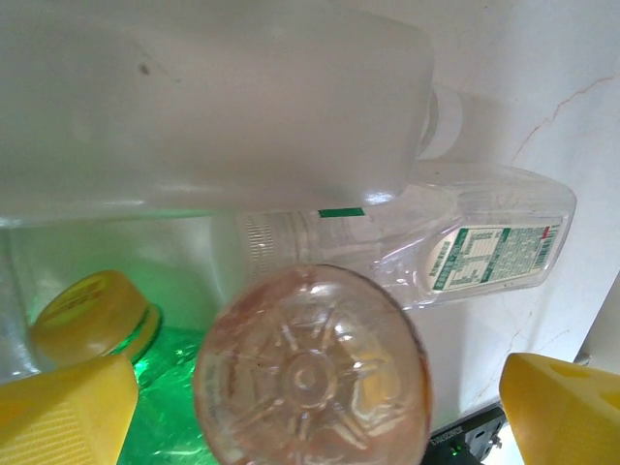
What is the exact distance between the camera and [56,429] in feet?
0.221

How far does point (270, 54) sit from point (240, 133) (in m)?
0.019

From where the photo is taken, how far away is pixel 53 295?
0.131m

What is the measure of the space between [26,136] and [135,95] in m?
0.020

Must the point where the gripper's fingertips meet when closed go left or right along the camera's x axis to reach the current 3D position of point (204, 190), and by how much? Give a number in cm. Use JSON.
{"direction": "left", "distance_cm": 2.6}

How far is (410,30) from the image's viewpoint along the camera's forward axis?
0.167 m

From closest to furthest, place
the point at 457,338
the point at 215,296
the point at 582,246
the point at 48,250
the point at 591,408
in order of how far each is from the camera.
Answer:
the point at 591,408, the point at 48,250, the point at 215,296, the point at 457,338, the point at 582,246

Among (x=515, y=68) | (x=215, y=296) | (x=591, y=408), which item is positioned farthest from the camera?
(x=515, y=68)

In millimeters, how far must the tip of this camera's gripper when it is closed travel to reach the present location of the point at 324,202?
50

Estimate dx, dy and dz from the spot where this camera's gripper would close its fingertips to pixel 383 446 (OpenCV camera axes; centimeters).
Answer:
(1.9, 2.7, 1.5)

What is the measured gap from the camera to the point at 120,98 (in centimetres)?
7.1

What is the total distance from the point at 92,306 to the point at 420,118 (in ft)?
0.371

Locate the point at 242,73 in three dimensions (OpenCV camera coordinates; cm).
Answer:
(-1.5, -3.4, 8.2)

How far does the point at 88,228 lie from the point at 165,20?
0.278 feet

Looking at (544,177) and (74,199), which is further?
(544,177)

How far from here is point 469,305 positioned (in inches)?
11.37

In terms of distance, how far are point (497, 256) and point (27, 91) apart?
0.162m

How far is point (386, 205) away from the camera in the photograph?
0.137 meters

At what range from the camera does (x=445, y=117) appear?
0.198 meters

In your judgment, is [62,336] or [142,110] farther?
[62,336]

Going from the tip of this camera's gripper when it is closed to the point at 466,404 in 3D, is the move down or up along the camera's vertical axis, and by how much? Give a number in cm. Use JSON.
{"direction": "down", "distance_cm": 12.9}

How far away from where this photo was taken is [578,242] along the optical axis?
13.87 inches

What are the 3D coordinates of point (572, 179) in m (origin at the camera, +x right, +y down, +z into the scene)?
(0.207, -0.041, 0.299)

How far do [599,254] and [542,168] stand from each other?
19.3 centimetres

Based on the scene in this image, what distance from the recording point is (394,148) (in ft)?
0.375

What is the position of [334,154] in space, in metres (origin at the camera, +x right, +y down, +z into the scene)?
(0.007, -0.021, 0.103)

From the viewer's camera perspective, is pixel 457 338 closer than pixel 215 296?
No
